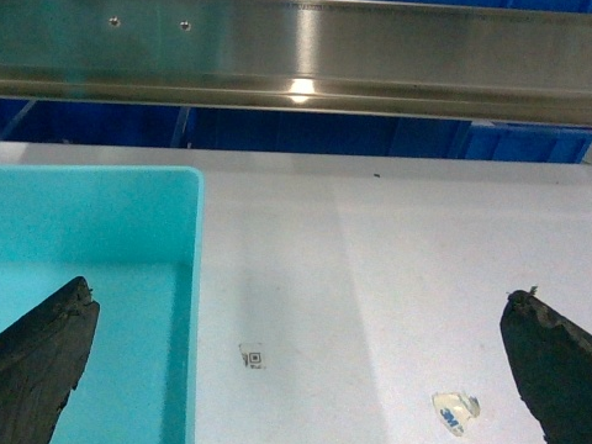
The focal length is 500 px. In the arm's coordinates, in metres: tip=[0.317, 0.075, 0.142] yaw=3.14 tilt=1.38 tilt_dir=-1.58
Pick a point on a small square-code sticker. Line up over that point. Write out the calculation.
Small square-code sticker: pixel (253, 354)
Where the gripper would land: below the image
Gap right in the image: about -0.005 m
Gap up in the image: about 0.124 m
Image right, in the arm's axes = (cos(yaw), sin(yaw)) = (cos(3.14), sin(3.14)) = (-1.000, 0.002)
Image up, in the arm's axes = (-sin(yaw), cos(yaw)) = (-0.002, -1.000)
Move = gap right * image right + gap up * image up = -0.005 * (-1.000, 0.002) + 0.124 * (-0.002, -1.000) = (0.005, -0.124) m
Goal = tip + move = (0.317, 0.075) + (0.005, -0.124) = (0.322, -0.049) m
Distance to move = sqrt(0.005^2 + (-0.124)^2) = 0.124 m
Already lined up (within 0.02 m)? 0.124 >= 0.02, so no
